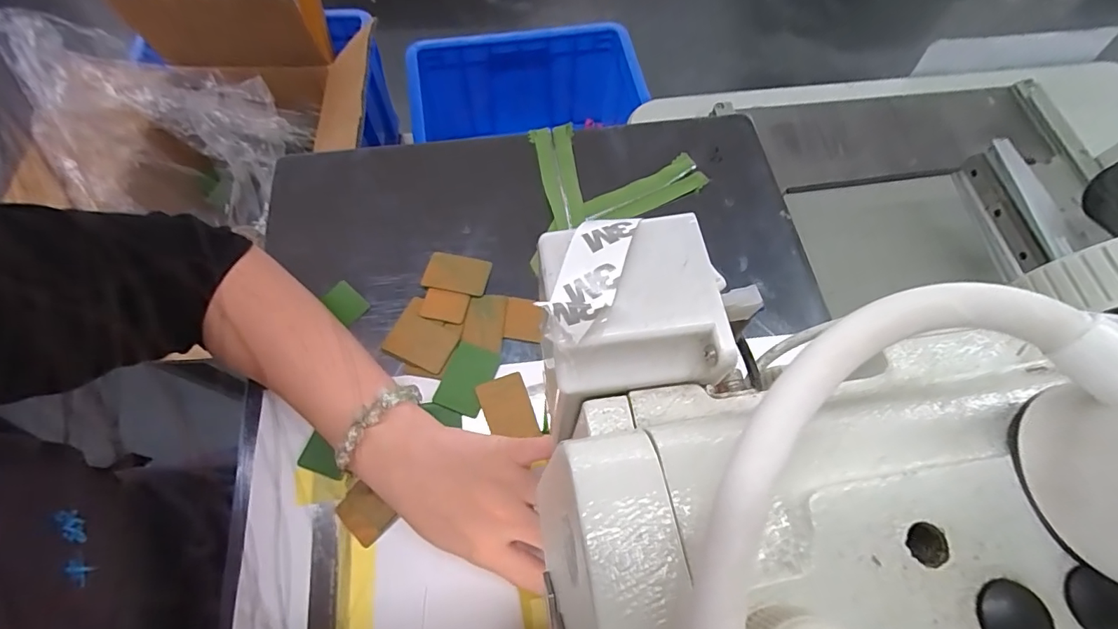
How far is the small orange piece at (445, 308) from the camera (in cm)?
38.8
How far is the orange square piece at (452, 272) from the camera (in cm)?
40.2
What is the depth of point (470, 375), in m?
0.36
